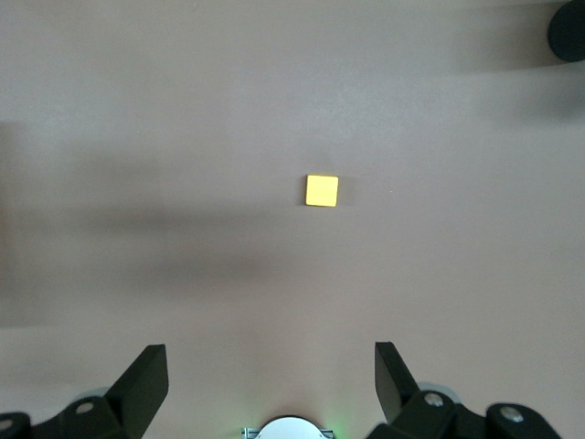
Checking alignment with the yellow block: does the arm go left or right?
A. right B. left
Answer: A
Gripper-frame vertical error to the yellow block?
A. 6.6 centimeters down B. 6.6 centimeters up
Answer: B
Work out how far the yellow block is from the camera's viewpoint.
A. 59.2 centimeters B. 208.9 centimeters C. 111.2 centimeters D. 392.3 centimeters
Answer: A
